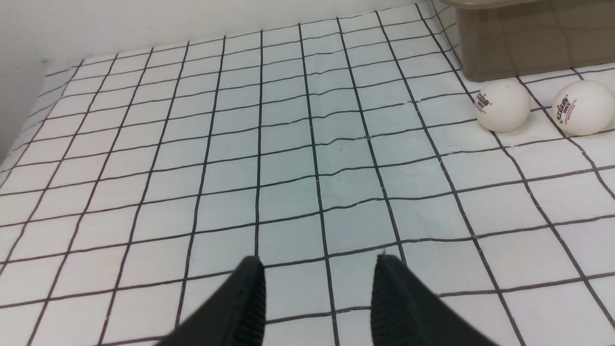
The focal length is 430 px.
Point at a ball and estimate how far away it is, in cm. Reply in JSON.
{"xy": [584, 102], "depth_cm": 30.9}
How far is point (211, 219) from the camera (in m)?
0.331
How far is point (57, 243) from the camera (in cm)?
34.0
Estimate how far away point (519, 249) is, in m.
0.270
